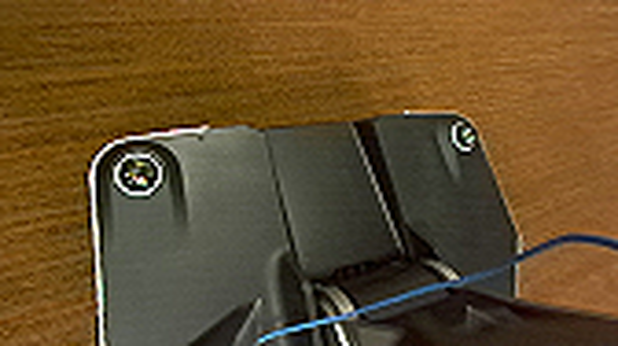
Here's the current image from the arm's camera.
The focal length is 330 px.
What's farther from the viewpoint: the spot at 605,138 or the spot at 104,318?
spot at 605,138
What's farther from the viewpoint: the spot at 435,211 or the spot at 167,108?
spot at 167,108
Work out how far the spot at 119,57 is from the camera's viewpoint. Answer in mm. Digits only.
736
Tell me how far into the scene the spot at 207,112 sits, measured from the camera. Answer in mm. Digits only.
774
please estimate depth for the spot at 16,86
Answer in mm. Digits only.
648
